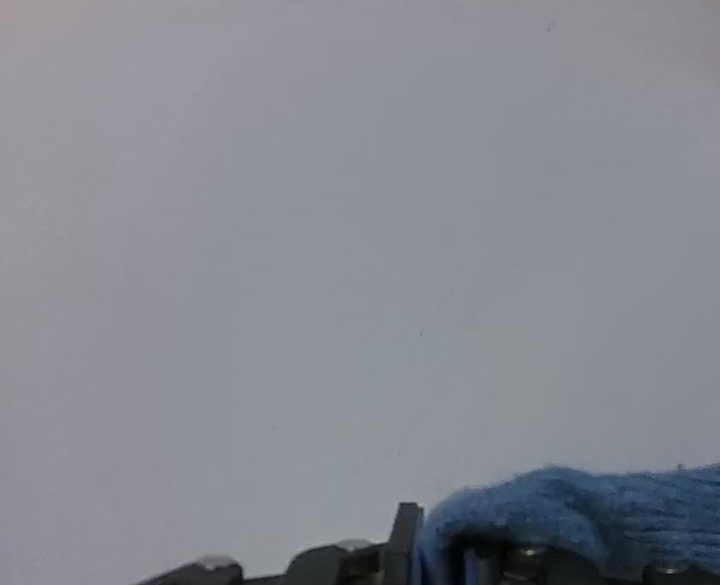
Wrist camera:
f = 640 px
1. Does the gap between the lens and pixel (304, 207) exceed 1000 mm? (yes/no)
No
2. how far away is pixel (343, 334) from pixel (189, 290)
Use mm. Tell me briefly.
Looks like 187 mm.
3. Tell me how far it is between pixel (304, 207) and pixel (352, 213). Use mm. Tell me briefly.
Looks like 55 mm.
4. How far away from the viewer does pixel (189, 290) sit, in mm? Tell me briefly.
Somewhere near 719 mm.
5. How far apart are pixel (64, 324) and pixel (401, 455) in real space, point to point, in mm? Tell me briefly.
Approximately 437 mm.
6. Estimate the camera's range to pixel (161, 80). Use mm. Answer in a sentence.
The depth is 716 mm.
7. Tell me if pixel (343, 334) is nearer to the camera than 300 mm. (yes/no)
No
